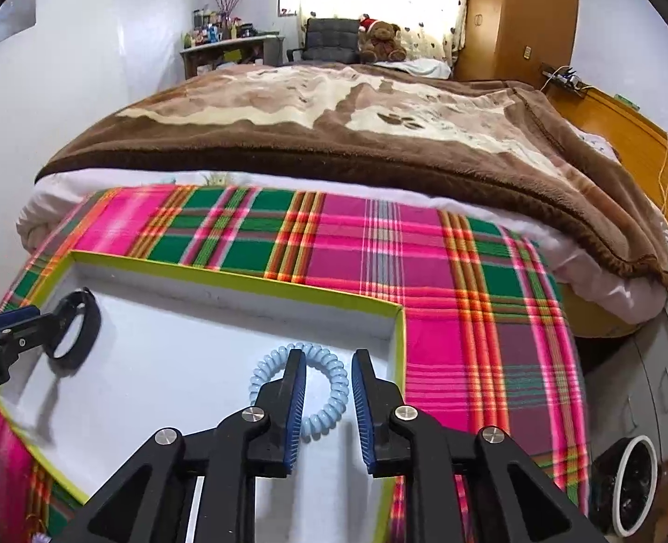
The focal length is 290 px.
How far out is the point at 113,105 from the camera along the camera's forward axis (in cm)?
111.3

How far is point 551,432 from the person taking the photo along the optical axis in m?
0.12

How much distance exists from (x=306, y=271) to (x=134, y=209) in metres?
0.22

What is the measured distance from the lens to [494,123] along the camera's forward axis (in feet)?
2.83

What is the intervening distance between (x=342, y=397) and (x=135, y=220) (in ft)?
0.88

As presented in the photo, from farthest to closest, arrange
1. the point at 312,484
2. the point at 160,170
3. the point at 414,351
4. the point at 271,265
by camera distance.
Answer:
1. the point at 160,170
2. the point at 271,265
3. the point at 414,351
4. the point at 312,484

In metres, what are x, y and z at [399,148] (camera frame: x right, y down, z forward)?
(0.121, -0.228, 0.488)

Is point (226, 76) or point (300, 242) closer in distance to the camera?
point (300, 242)

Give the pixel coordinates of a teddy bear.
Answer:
(380, 37)

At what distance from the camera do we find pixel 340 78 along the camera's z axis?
3.424ft

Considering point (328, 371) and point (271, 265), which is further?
point (271, 265)

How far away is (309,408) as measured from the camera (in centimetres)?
14.1

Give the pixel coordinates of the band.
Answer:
[72,331]

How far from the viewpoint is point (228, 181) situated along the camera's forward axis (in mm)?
391

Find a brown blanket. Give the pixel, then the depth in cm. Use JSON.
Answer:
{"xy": [329, 114], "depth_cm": 64.4}

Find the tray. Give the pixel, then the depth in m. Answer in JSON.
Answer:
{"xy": [235, 277], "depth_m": 0.162}

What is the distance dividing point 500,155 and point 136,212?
2.315 ft

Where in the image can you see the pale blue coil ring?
(337, 386)

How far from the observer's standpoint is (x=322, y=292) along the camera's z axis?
0.16 metres

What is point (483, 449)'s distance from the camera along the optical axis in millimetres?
58

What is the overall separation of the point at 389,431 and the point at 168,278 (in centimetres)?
16.7

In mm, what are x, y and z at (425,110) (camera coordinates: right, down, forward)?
(301, -530, 804)
